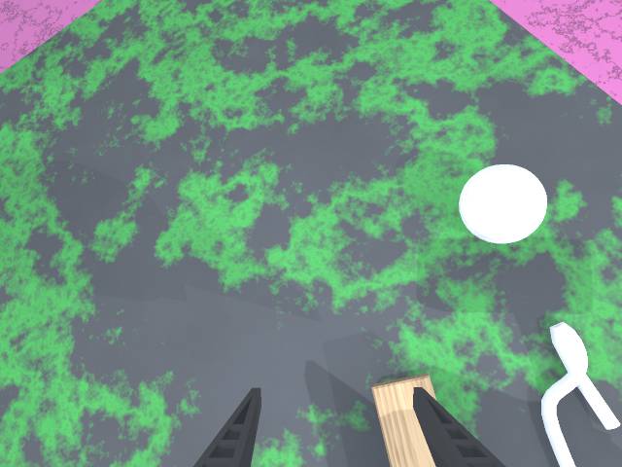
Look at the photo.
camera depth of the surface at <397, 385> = 17.8 cm
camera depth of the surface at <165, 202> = 26.7 cm
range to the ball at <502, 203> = 17.9 cm
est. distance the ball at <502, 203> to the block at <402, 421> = 10.8 cm
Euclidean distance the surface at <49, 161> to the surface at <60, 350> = 14.6 cm
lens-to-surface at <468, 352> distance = 19.8 cm
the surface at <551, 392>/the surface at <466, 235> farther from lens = the surface at <466, 235>
